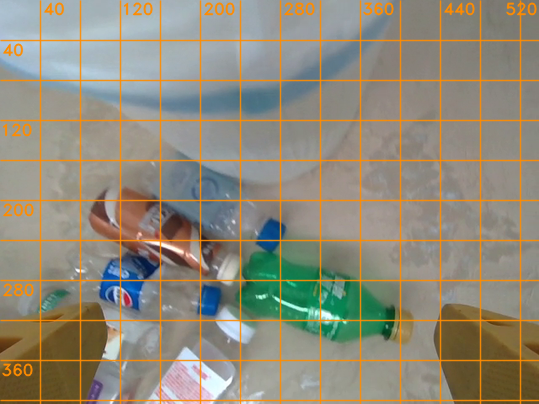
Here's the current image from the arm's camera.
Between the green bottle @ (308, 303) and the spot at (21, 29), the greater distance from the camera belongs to the green bottle @ (308, 303).
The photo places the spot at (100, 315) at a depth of 0.094 meters.
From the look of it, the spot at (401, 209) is 0.353 meters from the camera.
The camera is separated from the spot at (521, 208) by 0.335 meters.
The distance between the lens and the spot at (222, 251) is 0.345 meters.
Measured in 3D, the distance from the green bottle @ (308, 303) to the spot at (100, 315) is 0.221 meters.
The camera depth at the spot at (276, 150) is 0.259 meters.
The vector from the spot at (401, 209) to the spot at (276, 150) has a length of 0.172 meters.
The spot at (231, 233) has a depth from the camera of 0.333 meters.
